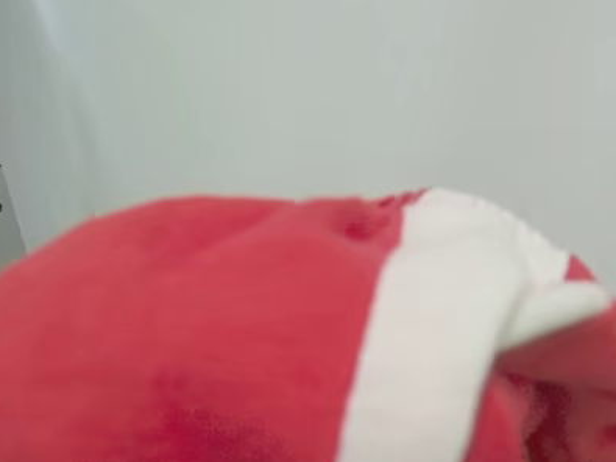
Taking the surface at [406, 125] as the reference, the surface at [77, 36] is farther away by 29.2 centimeters.
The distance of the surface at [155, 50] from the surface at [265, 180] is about 19.5 centimeters.
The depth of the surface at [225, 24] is 81.8 centimeters.
